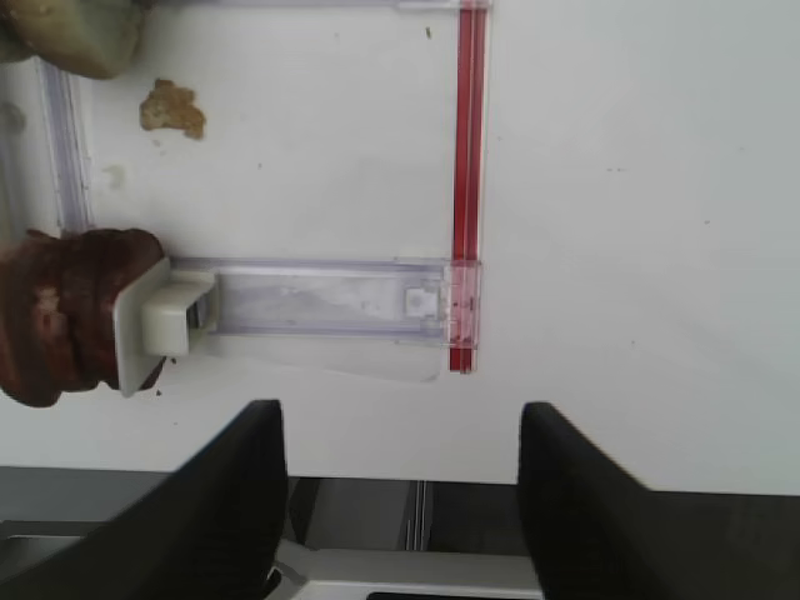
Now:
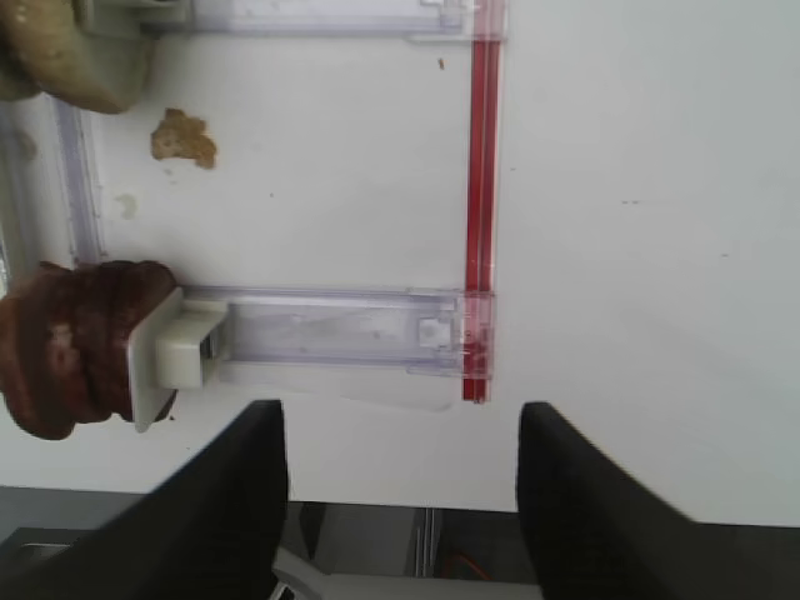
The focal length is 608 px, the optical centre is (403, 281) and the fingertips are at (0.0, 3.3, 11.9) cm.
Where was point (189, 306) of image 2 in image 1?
[176, 277]
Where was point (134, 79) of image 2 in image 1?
[124, 47]
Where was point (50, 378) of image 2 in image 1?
[36, 342]
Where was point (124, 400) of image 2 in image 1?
[110, 367]
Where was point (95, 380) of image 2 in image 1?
[81, 346]
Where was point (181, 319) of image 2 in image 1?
[169, 288]
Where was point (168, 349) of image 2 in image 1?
[154, 315]
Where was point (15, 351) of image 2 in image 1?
[1, 314]
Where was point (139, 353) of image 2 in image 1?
[125, 319]
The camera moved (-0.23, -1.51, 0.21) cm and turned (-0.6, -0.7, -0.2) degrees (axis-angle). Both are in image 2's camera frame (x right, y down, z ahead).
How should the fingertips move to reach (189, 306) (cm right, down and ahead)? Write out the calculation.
Same point in image 1: (176, 277)
Lens distortion: small
Corrected for the turn = (176, 277) rotated by (0.6, 0.7, 0.2) degrees = (184, 270)
Disparity in y = 270 - 306 = -36 px
Pixels from centre = 270 - 281 = -11 px
Depth = (focal length * move down - pixels from centre * move ahead) / disparity = (608 * (-1.51) - (-11) * 0.21) / (-36) = (-918.08 - (-2.31)) / (-36) = -915.77 / (-36) = 25.4 cm
Right of the camera = (x - centre x) * depth / focal length = (189 - 403) * 25.4 / 608 = -8.9 cm
Down from the camera = (y - centre y) * depth / focal length = (306 - 281) * 25.4 / 608 = 1.0 cm
From the fingertips = (right, down, depth) - fingertips = (-8.9, 1.0, 25.4) - (0.0, 3.3, 11.9) = (-8.9, -2.3, 13.5) cm
Between the fingers? no
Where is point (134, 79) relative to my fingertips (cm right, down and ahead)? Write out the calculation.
Same point in image 1: (124, 47)
Lens distortion: small
Corrected for the turn = (124, 47) rotated by (0.6, 0.7, 0.2) degrees = (133, 40)
Disparity in y = 40 - 79 = -39 px
Pixels from centre = 40 - 281 = -241 px
Depth = (focal length * move down - pixels from centre * move ahead) / disparity = (608 * (-1.51) - (-241) * 0.21) / (-39) = (-918.08 - (-50.61)) / (-39) = -867.47 / (-39) = 22.2 cm
Right of the camera = (x - centre x) * depth / focal length = (134 - 403) * 22.2 / 608 = -9.8 cm
Down from the camera = (y - centre y) * depth / focal length = (79 - 281) * 22.2 / 608 = -7.4 cm
From the fingertips = (right, down, depth) - fingertips = (-9.8, -7.4, 22.2) - (0.0, 3.3, 11.9) = (-9.8, -10.7, 10.3) cm
Between the fingers? no
